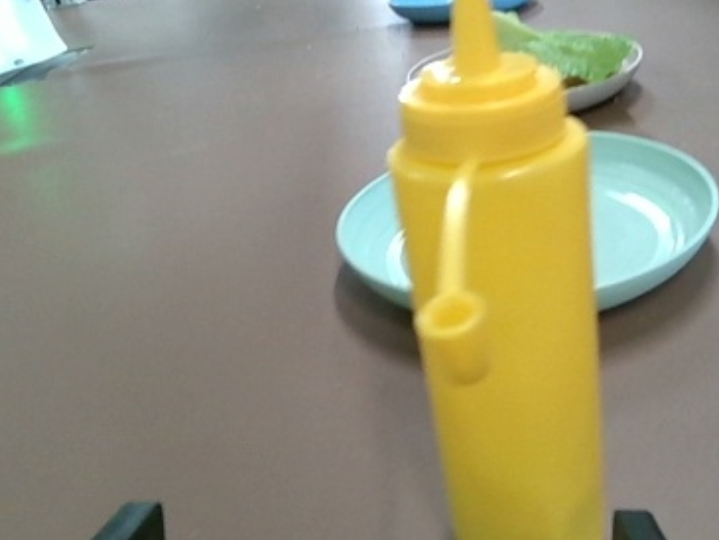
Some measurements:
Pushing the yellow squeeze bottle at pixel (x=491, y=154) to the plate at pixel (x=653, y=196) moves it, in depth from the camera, farther
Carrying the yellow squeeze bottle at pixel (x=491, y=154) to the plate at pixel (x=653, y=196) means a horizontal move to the right in the frame.
